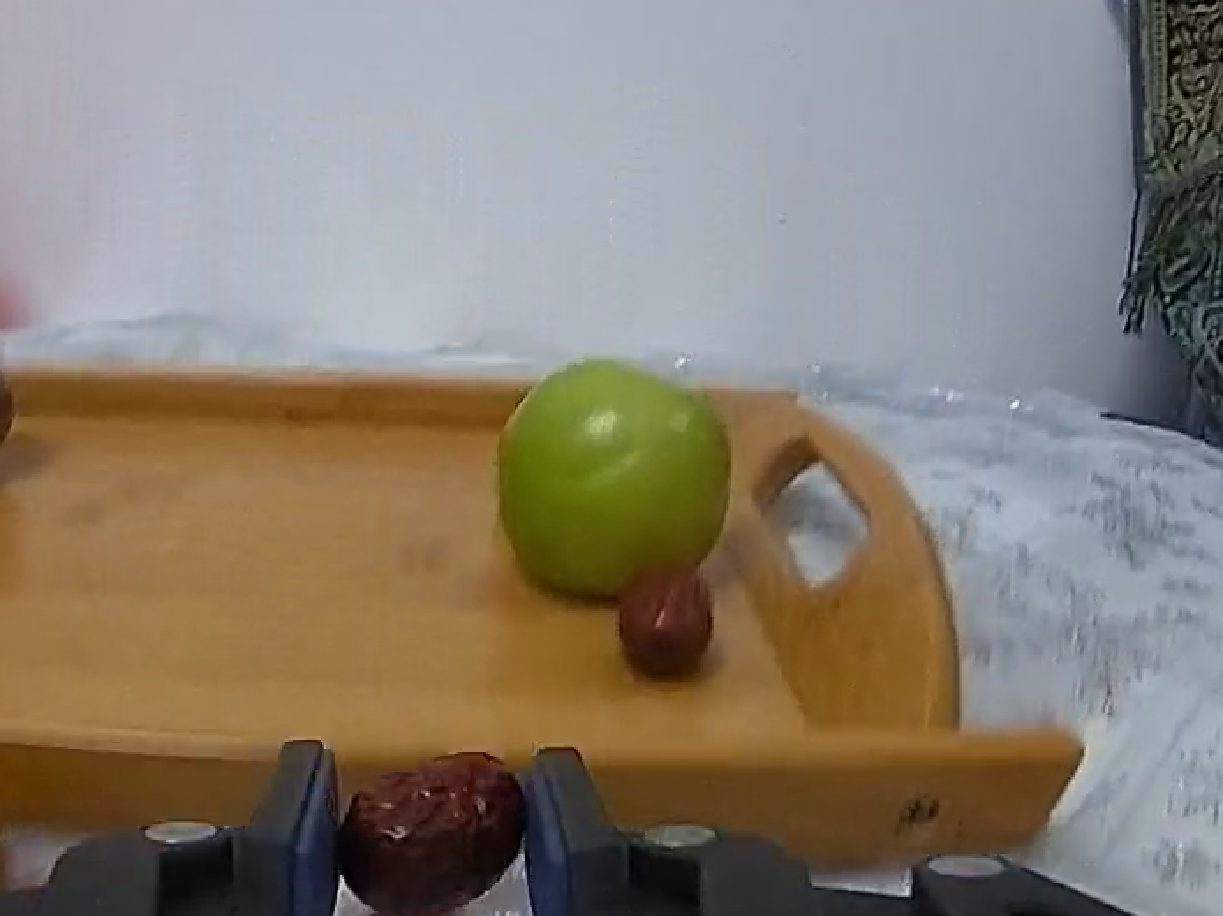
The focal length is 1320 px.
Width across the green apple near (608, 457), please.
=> 0.056 m
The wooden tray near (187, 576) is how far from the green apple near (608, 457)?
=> 0.113 m
